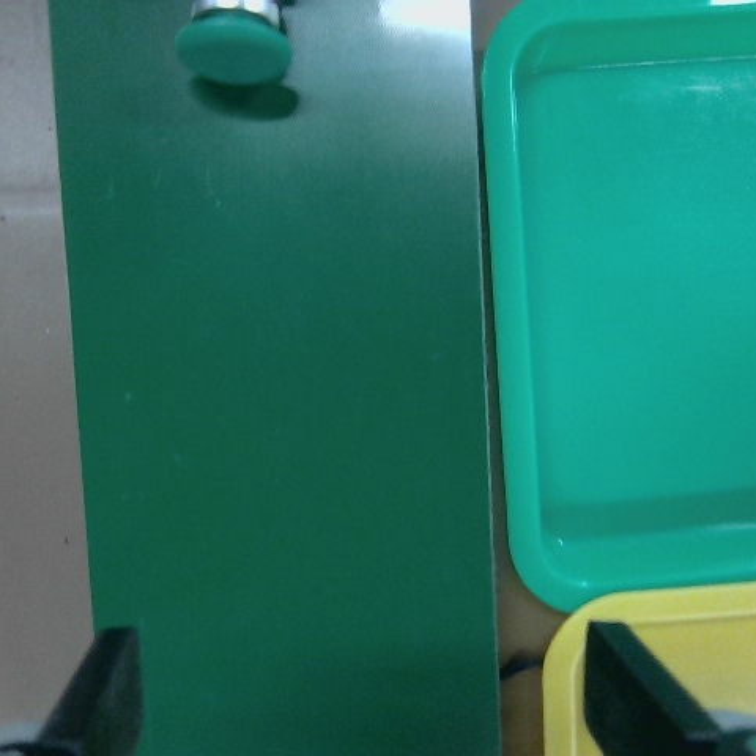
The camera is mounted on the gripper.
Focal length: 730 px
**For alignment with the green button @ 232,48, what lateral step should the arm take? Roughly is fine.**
Left 4 cm.

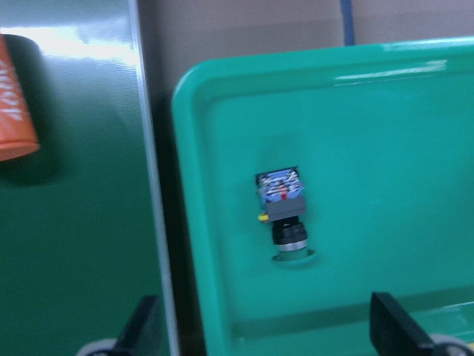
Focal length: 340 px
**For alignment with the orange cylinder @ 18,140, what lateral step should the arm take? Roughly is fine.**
Left 14 cm.

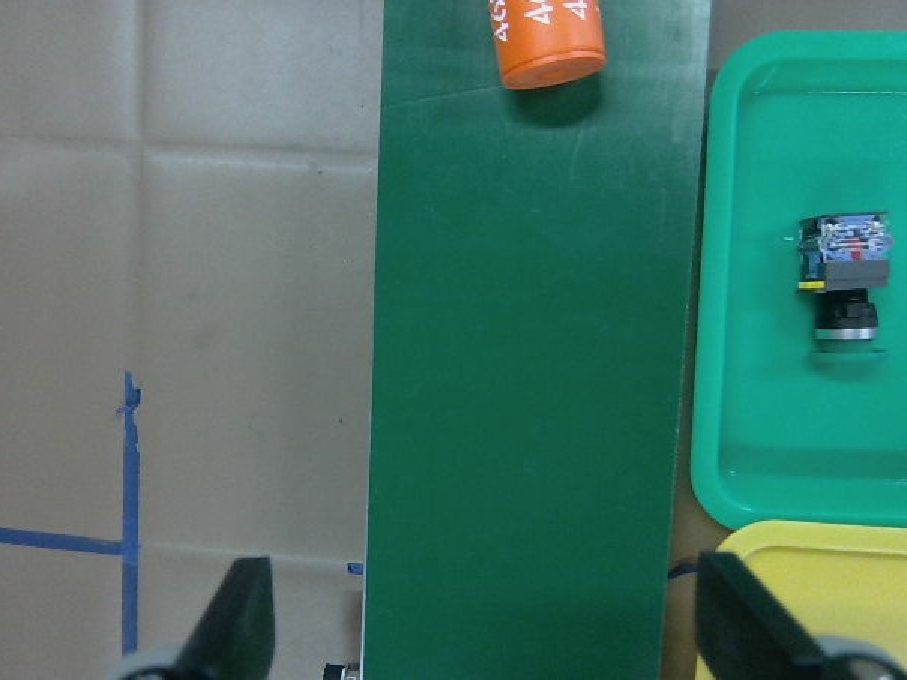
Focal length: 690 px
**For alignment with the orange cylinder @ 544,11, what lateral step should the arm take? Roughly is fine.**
Right 3 cm.

